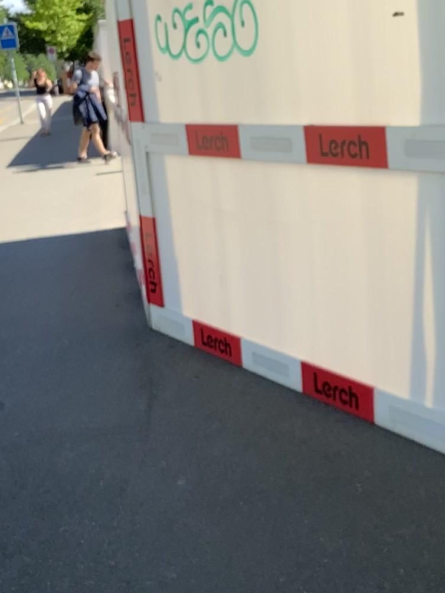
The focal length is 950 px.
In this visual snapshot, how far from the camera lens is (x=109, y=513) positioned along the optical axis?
310cm

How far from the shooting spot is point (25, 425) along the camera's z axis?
399cm

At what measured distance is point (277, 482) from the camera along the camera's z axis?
3.22 m

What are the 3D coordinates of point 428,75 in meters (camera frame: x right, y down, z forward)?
(0.65, -0.70, 3.01)

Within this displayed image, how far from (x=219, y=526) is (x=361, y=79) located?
1593 millimetres

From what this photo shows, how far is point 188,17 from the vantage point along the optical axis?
4.29 metres

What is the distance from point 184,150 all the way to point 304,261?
1.04m

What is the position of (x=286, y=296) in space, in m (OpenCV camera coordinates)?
(0.27, 0.00, 4.09)

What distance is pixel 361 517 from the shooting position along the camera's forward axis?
290cm

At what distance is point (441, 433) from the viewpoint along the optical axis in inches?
131

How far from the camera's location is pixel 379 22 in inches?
125

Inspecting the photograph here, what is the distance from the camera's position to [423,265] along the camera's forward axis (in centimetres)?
325

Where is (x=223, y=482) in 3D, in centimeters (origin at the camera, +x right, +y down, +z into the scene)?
(1, 64, 326)

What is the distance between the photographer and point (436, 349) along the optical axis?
3.25 metres
